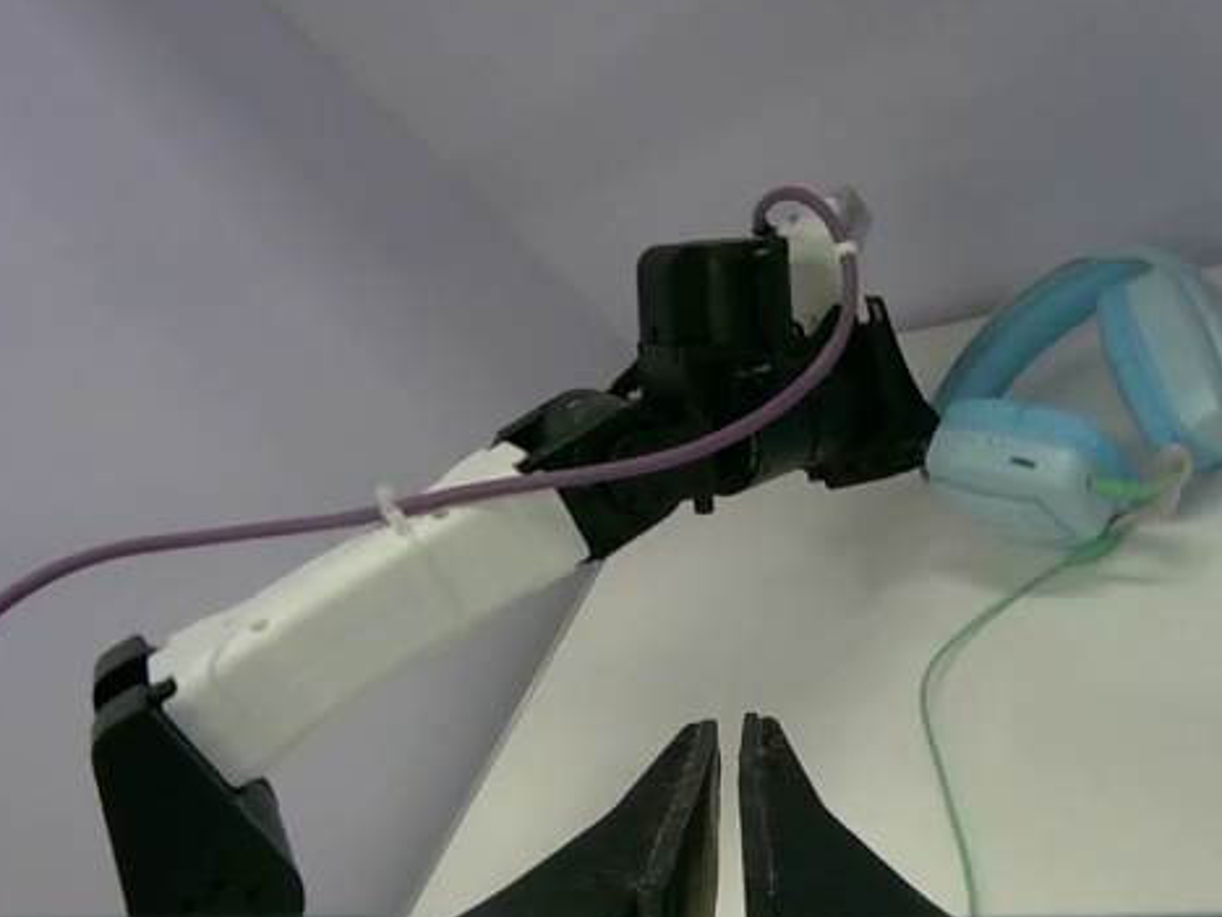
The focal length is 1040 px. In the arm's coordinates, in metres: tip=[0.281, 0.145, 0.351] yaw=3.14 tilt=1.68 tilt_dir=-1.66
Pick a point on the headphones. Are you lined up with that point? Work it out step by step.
Headphones: pixel (1032, 468)
Spot straight below the gripper: below the picture
Gap right in the picture ≈ -0.002 m
Gap up in the picture ≈ 0.339 m
Picture right, in the arm's axes = (cos(yaw), sin(yaw)) = (cos(3.14), sin(3.14)) = (-1.000, 0.002)
Picture up, in the arm's axes = (-sin(yaw), cos(yaw)) = (-0.002, -1.000)
Move = gap right · picture right + gap up · picture up = -0.002 · (-1.000, 0.002) + 0.339 · (-0.002, -1.000) = (0.001, -0.339) m
Goal = tip + move = (0.281, 0.145) + (0.001, -0.339) = (0.282, -0.194) m
Distance to move = √(0.001² + (-0.339)²) = 0.339 m
Lined up (within 0.02 m)? 0.339 ≥ 0.02, so no
